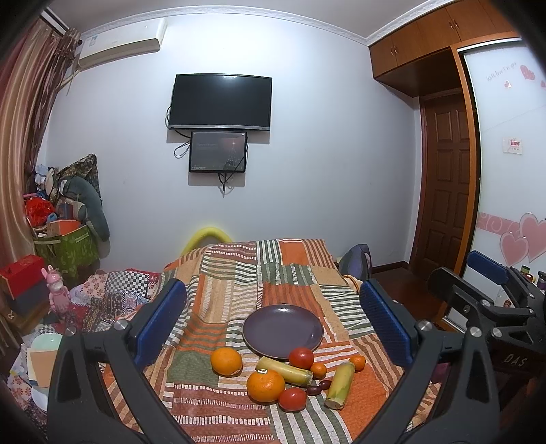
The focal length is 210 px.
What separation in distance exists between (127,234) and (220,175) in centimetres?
87.9

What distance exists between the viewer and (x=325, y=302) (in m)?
0.589

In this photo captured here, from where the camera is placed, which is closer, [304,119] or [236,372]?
[236,372]

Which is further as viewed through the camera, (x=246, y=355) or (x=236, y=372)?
(x=246, y=355)

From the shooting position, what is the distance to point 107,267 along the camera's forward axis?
134.0 centimetres

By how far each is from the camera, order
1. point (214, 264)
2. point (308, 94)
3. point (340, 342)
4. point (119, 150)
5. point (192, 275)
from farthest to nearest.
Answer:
1. point (308, 94)
2. point (119, 150)
3. point (214, 264)
4. point (192, 275)
5. point (340, 342)

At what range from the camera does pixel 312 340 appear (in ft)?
1.389

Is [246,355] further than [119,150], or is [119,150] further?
[119,150]

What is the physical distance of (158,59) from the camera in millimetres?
1115

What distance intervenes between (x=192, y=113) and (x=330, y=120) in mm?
1094

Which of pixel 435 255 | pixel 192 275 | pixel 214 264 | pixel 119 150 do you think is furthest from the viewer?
pixel 435 255

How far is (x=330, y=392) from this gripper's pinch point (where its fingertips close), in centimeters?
29.6

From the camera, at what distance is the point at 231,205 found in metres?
1.527

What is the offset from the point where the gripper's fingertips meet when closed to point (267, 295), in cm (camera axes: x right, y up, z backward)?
(-1.9, -19.5, -48.9)

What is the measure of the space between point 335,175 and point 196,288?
4.848 ft

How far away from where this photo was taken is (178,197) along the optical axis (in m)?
1.412

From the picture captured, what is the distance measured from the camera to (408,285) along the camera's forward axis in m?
1.767

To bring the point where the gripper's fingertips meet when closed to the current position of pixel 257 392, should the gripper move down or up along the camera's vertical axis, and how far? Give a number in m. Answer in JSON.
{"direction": "down", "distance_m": 0.247}

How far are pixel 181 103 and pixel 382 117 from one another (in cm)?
180.8

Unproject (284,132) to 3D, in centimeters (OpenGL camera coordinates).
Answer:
(8.6, 68.0, -151.1)

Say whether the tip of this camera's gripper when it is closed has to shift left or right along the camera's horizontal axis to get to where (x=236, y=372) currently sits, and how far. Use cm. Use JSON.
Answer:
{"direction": "left", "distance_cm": 7.1}

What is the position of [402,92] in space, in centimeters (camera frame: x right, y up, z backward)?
(145.8, 145.0, -170.8)

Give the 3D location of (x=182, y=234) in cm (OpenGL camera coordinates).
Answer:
(-68.9, -10.6, -147.2)

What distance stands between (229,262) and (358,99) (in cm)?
181.1

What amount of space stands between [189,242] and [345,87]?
188.1 centimetres

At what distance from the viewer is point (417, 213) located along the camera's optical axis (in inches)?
77.30

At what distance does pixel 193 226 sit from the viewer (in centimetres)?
148.3
